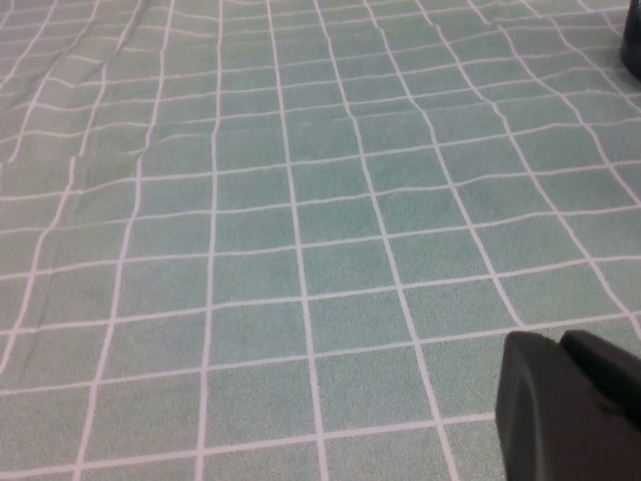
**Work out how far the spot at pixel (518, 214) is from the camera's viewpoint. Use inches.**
13.2 inches.

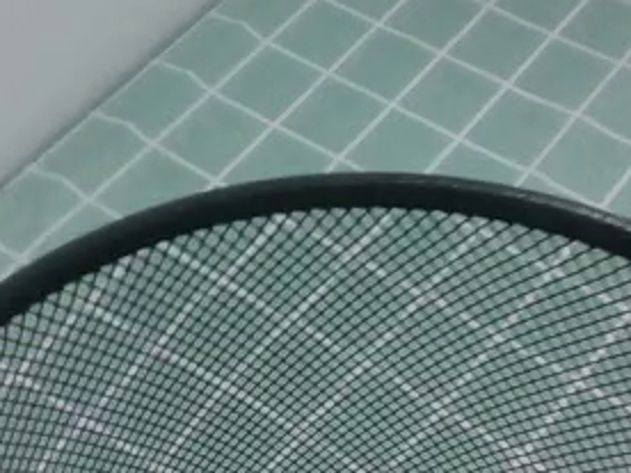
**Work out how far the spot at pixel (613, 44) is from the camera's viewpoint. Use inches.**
26.3 inches.

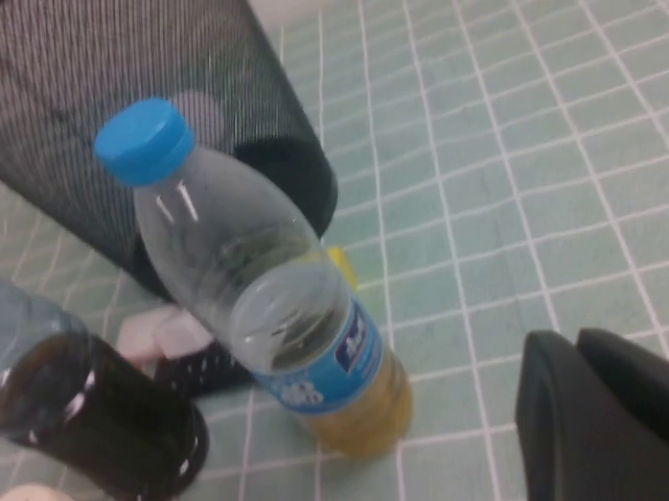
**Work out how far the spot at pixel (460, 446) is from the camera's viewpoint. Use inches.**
13.0 inches.

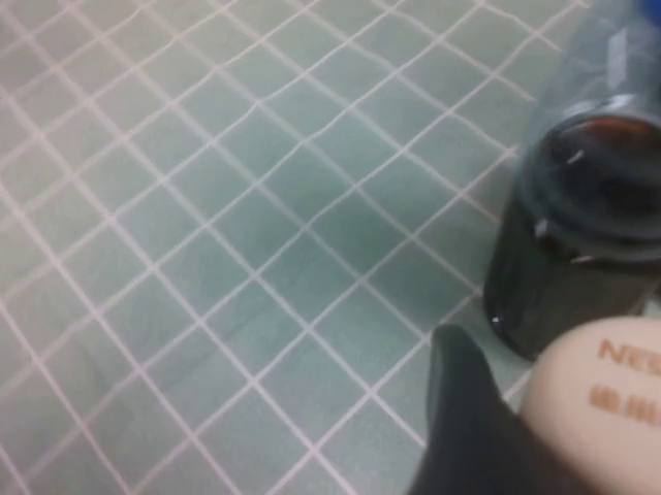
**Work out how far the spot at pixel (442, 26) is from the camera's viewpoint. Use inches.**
14.0 inches.

